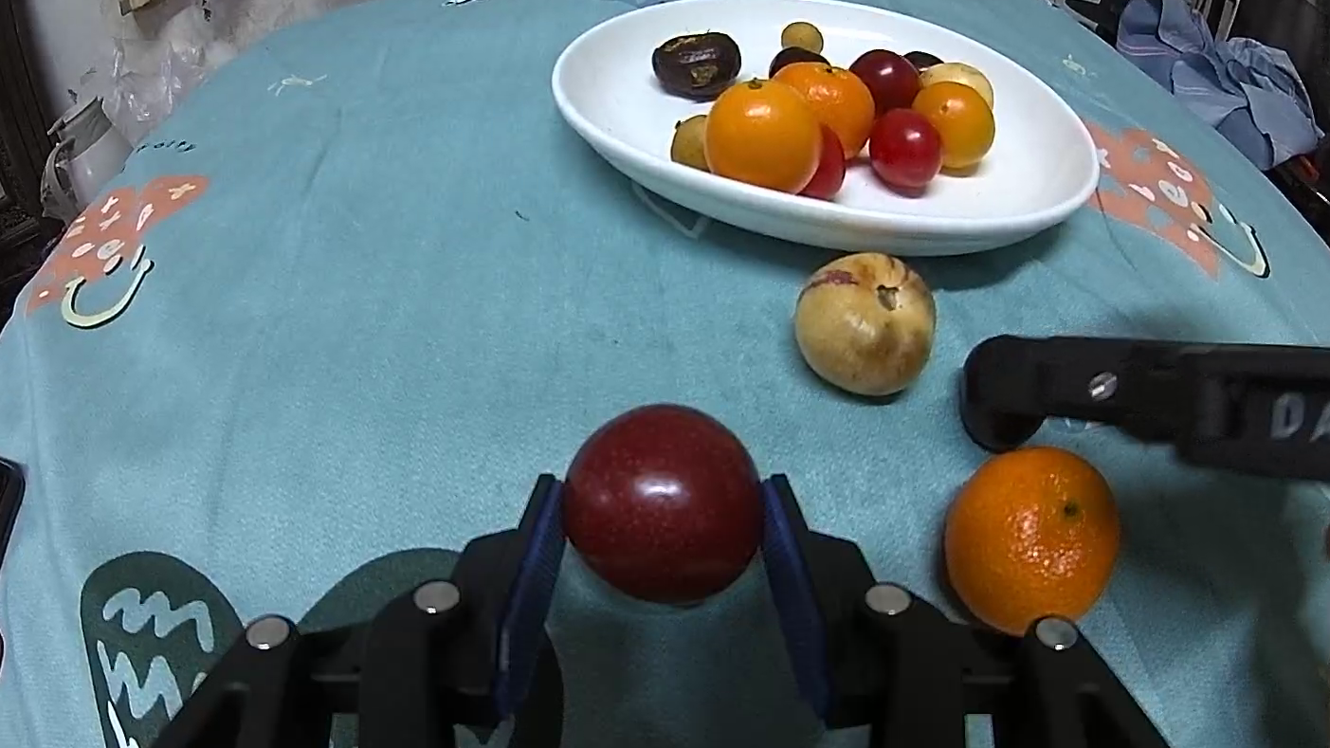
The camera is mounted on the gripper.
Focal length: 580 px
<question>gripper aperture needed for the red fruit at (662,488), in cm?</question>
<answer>4.0 centimetres, roughly.</answer>
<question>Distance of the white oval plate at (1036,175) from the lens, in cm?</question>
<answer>22.0 centimetres or so.</answer>
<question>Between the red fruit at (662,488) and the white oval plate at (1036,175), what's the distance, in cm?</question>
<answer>It's about 23.2 centimetres.</answer>
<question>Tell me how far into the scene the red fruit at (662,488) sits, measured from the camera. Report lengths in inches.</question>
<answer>It's about 4.1 inches away.</answer>
